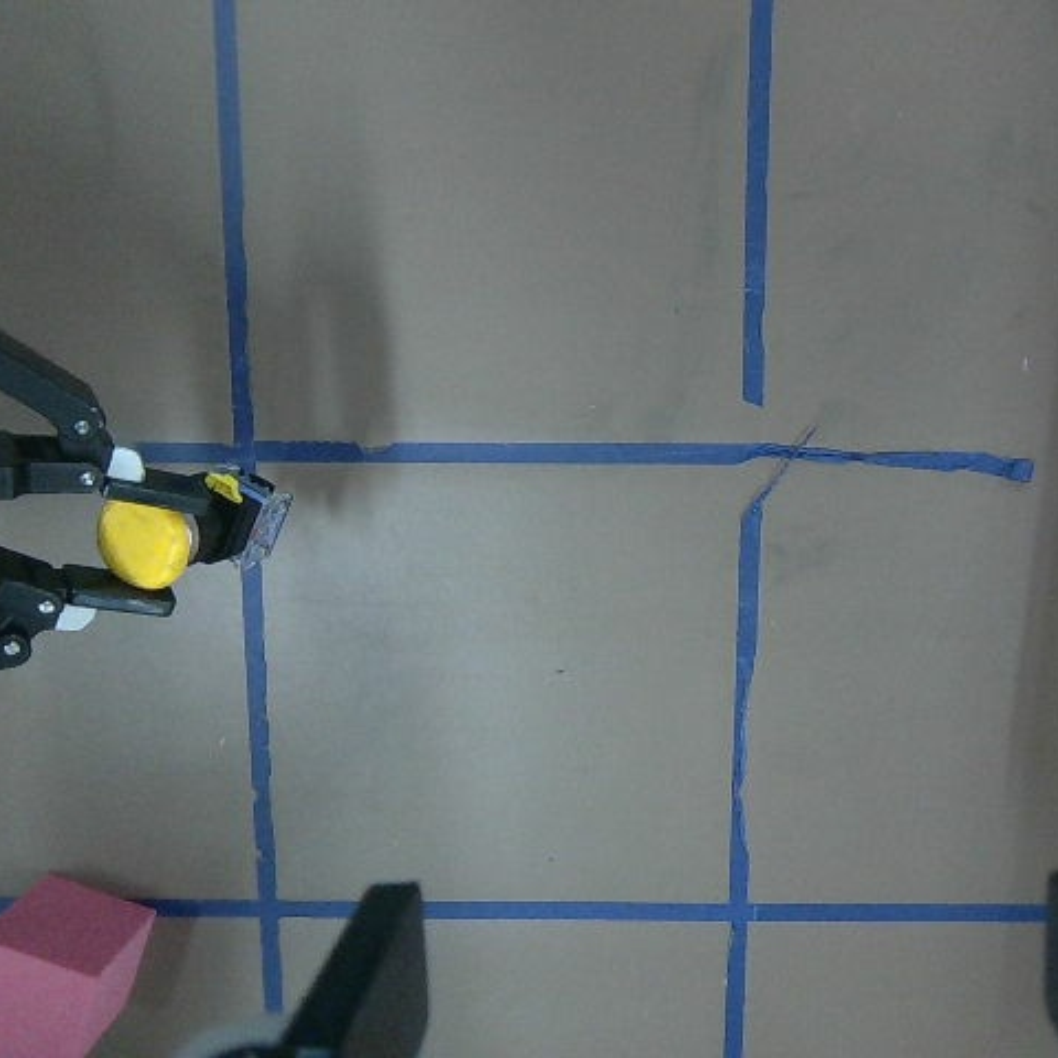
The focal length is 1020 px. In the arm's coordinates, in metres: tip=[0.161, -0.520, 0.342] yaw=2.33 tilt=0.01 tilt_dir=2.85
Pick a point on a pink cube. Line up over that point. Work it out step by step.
Pink cube: at (54, 968)
Where the gripper would land: (677, 583)
Gap right in the picture ≈ -0.288 m
Gap up in the picture ≈ -0.164 m
Picture right, in the arm's axes = (cos(yaw), sin(yaw)) = (cos(2.33), sin(2.33)) = (-0.688, 0.725)
Picture up, in the arm's axes = (-sin(yaw), cos(yaw)) = (-0.725, -0.688)
Move = gap right * picture right + gap up * picture up = -0.288 * (-0.688, 0.725) + (-0.164) * (-0.725, -0.688) = (0.317, -0.096) m
Target = tip + move = (0.161, -0.520) + (0.317, -0.096) = (0.478, -0.616) m
Length of the move = sqrt(0.317^2 + (-0.096)^2) = 0.331 m
Lined up before the move (within 0.02 m)? 0.331 >= 0.02, so no
